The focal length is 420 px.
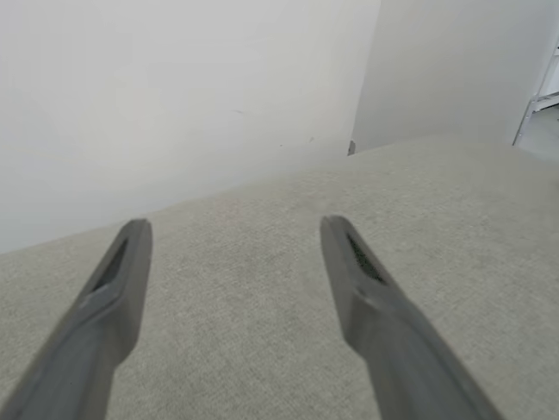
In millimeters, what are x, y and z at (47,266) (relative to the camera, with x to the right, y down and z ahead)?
(-161, 39, 287)

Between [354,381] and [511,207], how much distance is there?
267mm

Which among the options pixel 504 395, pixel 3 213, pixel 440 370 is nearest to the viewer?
pixel 440 370

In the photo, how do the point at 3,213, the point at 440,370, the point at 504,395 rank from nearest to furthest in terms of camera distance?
the point at 440,370 < the point at 504,395 < the point at 3,213

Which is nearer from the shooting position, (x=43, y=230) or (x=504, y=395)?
(x=504, y=395)

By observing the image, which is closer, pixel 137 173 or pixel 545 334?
pixel 545 334

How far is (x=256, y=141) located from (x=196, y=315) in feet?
1.21

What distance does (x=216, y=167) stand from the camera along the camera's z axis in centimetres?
56.5

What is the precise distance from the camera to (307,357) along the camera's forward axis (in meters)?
0.24

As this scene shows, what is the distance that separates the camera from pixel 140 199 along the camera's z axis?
506 millimetres

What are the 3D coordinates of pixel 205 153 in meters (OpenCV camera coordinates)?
(-0.096, -0.074, 0.541)

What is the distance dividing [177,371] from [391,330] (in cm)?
17.7

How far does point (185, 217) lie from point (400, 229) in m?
0.18

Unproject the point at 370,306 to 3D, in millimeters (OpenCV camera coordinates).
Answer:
(17, 17, 82)

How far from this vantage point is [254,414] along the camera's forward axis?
212mm

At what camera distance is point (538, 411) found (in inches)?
9.16

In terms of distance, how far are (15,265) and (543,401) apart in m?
0.33

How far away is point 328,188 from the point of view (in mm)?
410

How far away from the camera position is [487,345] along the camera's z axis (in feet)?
0.87

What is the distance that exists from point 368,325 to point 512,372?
212 millimetres

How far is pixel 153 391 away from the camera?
215 mm

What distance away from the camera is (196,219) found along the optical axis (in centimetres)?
34.6

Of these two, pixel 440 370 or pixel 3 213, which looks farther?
pixel 3 213
